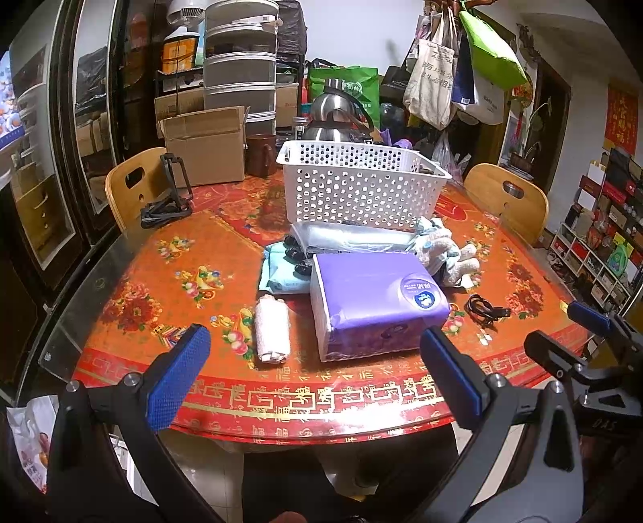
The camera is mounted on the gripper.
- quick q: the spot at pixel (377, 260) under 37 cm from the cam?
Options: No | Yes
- Yes
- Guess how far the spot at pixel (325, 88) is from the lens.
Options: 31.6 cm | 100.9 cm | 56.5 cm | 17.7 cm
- 56.5 cm
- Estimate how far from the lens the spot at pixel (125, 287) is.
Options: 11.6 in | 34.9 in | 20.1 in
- 11.6 in
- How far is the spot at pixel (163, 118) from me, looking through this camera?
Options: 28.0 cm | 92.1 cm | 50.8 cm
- 92.1 cm
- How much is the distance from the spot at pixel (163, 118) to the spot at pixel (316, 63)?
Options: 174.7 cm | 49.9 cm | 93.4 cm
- 93.4 cm
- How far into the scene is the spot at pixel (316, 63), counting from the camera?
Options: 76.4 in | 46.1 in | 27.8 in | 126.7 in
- 46.1 in
